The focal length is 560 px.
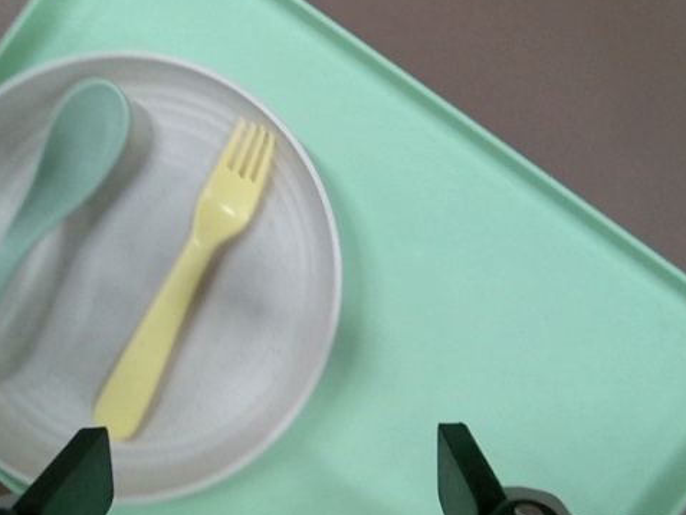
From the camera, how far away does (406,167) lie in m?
0.262

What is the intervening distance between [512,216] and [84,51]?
0.724 ft

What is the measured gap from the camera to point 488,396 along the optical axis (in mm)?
263

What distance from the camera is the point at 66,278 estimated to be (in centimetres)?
25.6

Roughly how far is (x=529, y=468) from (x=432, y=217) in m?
0.124

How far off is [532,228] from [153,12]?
20.9cm

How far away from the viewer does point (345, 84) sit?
262mm

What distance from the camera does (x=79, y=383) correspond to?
10.17 inches

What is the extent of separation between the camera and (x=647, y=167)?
262mm

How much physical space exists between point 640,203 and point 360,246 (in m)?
0.131

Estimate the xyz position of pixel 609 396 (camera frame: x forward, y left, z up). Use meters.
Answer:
(0.262, -0.121, -0.063)

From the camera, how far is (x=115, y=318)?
258 mm

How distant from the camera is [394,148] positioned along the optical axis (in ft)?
0.860

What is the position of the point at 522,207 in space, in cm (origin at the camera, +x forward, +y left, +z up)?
(26.2, -8.3, 2.3)

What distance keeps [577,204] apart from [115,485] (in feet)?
0.814

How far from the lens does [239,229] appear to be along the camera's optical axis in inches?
9.89

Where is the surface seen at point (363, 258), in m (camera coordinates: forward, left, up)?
(0.263, -0.009, 0.000)

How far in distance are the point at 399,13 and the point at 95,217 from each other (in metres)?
0.173
